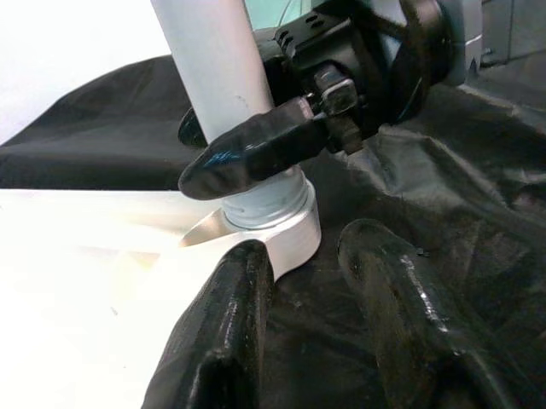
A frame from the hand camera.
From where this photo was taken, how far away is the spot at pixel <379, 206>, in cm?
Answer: Around 21.7 centimeters.
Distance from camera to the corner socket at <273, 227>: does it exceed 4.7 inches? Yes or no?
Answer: Yes.
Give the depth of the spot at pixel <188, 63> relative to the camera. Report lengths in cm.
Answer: Around 14.1 centimeters.
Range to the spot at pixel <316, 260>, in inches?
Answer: Around 8.0 inches.
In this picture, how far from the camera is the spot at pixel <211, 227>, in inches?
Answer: Around 7.8 inches.
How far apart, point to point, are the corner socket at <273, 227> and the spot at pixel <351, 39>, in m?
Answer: Around 0.094 meters.
